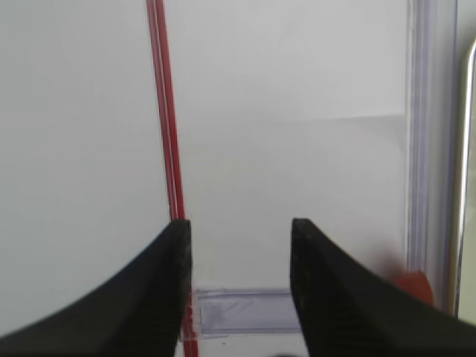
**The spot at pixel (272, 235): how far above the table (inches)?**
0.0 in

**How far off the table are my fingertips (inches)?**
5.2 in

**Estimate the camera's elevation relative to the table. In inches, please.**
9.6 in

